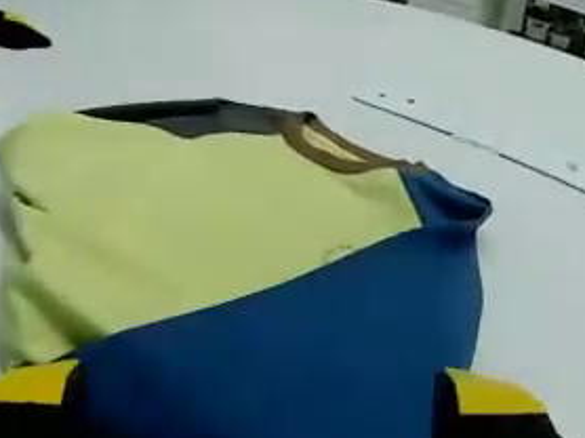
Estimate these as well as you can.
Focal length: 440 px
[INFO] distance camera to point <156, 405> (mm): 162
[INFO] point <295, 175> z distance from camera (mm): 330
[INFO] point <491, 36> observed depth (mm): 741
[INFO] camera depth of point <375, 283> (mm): 235
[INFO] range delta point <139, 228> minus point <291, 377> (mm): 87
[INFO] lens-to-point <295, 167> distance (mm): 338
